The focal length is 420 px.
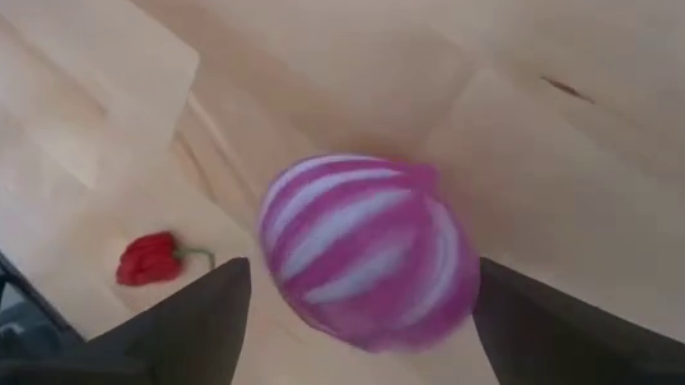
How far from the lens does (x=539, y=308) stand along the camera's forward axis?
7.8 centimetres

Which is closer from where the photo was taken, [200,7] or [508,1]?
[508,1]

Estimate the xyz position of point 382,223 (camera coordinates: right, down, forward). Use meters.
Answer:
(0.009, 0.007, 0.093)

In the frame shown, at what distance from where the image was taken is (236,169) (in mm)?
147

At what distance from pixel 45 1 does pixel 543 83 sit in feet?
0.617

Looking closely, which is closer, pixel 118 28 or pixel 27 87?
pixel 118 28

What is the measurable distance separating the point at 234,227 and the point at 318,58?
71 mm

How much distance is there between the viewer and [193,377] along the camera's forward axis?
69mm

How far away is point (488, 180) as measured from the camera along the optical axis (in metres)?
0.111

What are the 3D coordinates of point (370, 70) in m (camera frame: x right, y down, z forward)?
(0.008, -0.034, 0.116)

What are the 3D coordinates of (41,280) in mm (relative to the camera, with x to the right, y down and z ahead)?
(-180, 53, 239)

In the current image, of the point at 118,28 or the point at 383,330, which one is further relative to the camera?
the point at 118,28

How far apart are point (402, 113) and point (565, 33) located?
0.042m

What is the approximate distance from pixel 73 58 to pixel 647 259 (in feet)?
0.684

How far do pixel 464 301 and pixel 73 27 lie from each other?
17.6 centimetres

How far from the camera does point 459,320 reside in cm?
9.9

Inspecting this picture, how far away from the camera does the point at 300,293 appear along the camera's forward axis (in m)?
0.098

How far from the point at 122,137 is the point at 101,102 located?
0.016 m

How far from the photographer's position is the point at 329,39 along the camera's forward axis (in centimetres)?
11.8

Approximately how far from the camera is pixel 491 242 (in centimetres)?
11.6

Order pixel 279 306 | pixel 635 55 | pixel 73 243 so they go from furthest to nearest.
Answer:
pixel 73 243 > pixel 279 306 > pixel 635 55

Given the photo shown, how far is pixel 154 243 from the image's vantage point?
0.541 feet

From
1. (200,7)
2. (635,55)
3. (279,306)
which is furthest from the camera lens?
(279,306)
